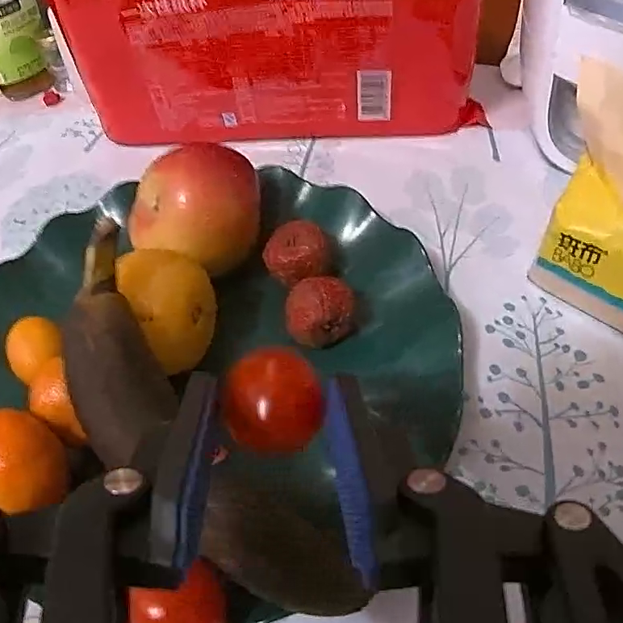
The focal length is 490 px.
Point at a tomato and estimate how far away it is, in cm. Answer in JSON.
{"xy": [271, 396], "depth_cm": 11.2}
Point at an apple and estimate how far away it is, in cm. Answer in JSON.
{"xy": [195, 207], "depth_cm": 21.8}
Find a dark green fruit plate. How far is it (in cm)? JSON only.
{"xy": [406, 349], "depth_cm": 20.0}
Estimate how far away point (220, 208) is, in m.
0.22
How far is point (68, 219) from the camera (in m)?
0.27
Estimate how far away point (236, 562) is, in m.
0.12
